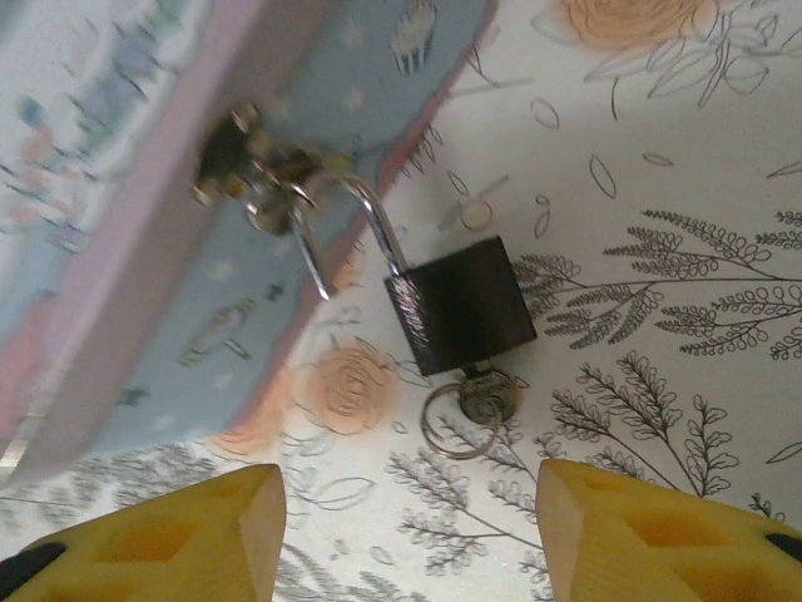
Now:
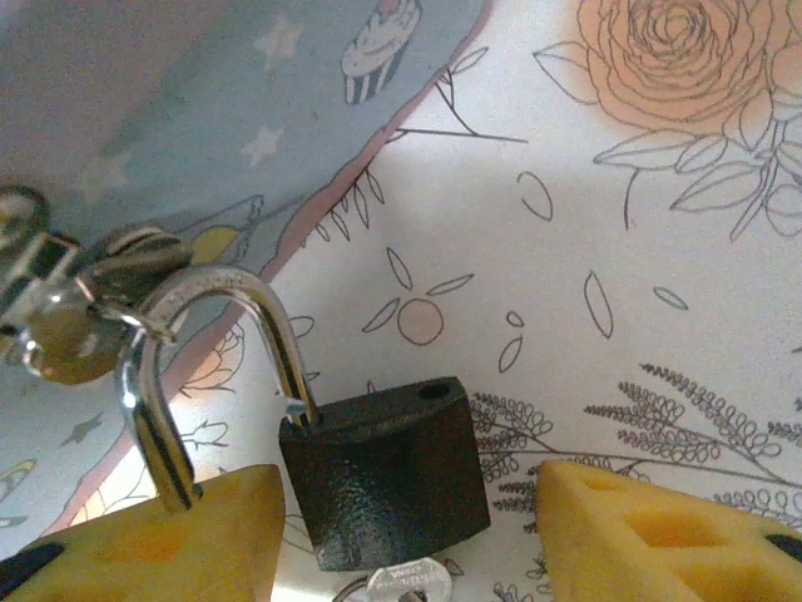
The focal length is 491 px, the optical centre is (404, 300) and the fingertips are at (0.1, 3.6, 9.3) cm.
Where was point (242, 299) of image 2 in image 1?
[358, 194]
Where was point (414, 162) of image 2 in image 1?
[459, 113]
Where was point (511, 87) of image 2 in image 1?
[518, 48]
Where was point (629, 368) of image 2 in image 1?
[633, 216]
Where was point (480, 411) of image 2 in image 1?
[526, 268]
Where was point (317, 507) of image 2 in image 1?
[412, 328]
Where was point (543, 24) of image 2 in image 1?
[534, 2]
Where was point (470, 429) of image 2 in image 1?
[508, 264]
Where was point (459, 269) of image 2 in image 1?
[498, 174]
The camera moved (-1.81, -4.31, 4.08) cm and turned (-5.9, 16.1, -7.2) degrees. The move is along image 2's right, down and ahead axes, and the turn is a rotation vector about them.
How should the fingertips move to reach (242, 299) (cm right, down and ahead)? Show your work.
Same point in image 1: (358, 194)
Lens distortion: small
With the camera's turn undone = (358, 194) rotated by (5.9, -16.1, 7.2) degrees = (227, 116)
Shift in y = 116 - 299 = -183 px
Pixels from centre = 116 - 300 = -184 px
Depth = (focal length * move down - pixels from centre * move ahead) / shift = (491 * (-4.31) - (-184) * 4.08) / (-183) = (-2116.21 - (-750.72)) / (-183) = -1365.49 / (-183) = 7.5 cm
Right of the camera = (x - centre x) * depth / focal length = (242 - 404) * 7.5 / 491 = -2.5 cm
Down from the camera = (y - centre y) * depth / focal length = (299 - 300) * 7.5 / 491 = 0.0 cm
Offset = (right, down, depth) - fingertips = (-2.5, 0.0, 7.5) - (0.1, 3.6, 9.3) = (-2.6, -3.6, -1.8) cm
Between the fingers? no
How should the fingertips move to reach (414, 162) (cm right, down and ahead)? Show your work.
Same point in image 1: (459, 113)
Lens distortion: small
With the camera's turn undone = (459, 113) rotated by (5.9, -16.1, 7.2) degrees = (347, 52)
Shift in y = 52 - 162 = -110 px
Pixels from centre = 52 - 300 = -248 px
Depth = (focal length * move down - pixels from centre * move ahead) / shift = (491 * (-4.31) - (-248) * 4.08) / (-110) = (-2116.21 - (-1011.84)) / (-110) = -1104.37 / (-110) = 10.0 cm
Right of the camera = (x - centre x) * depth / focal length = (414 - 404) * 10.0 / 491 = 0.2 cm
Down from the camera = (y - centre y) * depth / focal length = (162 - 300) * 10.0 / 491 = -2.8 cm
Offset = (right, down, depth) - fingertips = (0.2, -2.8, 10.0) - (0.1, 3.6, 9.3) = (0.1, -6.4, 0.7) cm
Between the fingers? no
